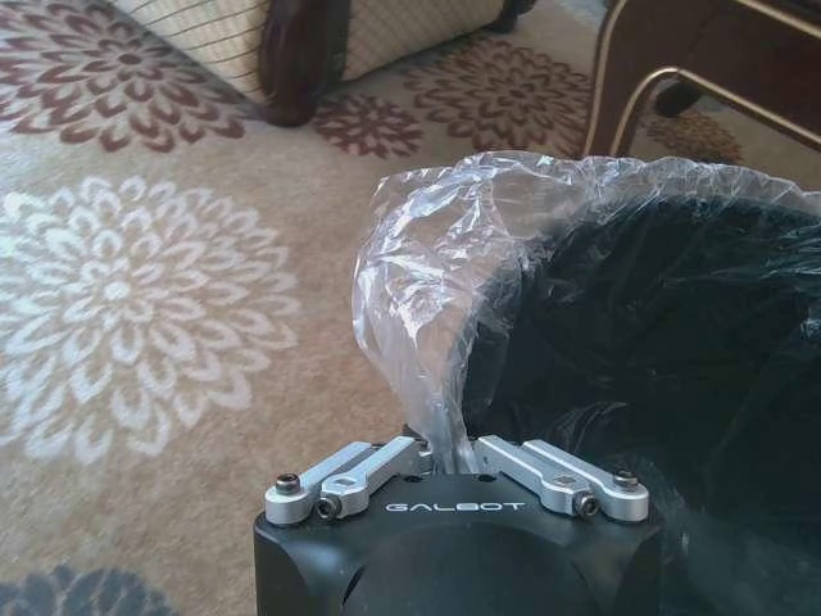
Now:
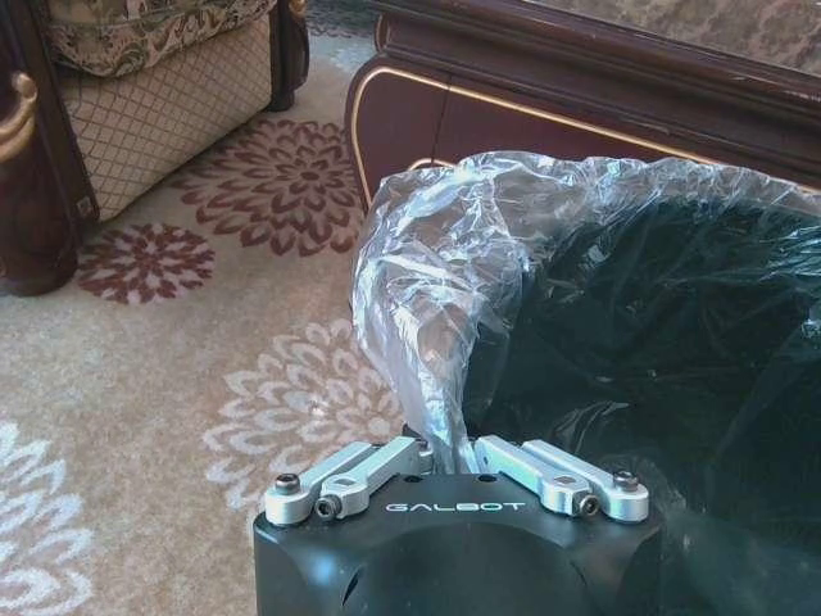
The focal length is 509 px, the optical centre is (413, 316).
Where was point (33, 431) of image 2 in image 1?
[269, 221]
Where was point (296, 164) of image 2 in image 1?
[507, 82]
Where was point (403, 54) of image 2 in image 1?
out of view
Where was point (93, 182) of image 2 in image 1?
[349, 42]
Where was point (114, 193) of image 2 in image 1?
[360, 58]
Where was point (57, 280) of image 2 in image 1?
[299, 119]
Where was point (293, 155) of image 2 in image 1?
[505, 73]
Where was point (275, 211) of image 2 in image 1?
[480, 115]
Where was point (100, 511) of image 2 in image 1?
[308, 292]
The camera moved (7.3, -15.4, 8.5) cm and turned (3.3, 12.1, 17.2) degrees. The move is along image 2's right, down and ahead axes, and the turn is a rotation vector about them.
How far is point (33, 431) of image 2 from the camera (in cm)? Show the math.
In image 1: (269, 221)
Lens distortion: small
With the camera's turn undone = (269, 221) rotated by (-3.3, -12.1, -17.2) degrees = (127, 311)
Parallax in y = 311 - 431 = -120 px
Pixels from centre = 311 - 316 = -5 px
Depth = (focal length * move down - pixels from centre * move ahead) / parallax = (509 * (-15.4) - (-5) * 8.5) / (-120) = (-7838.6 - (-42.5)) / (-120) = -7796.1 / (-120) = 65.0 cm
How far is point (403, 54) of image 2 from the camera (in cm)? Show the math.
In image 1: out of view, so can't triangulate
Depth by eye: about 57.7 cm
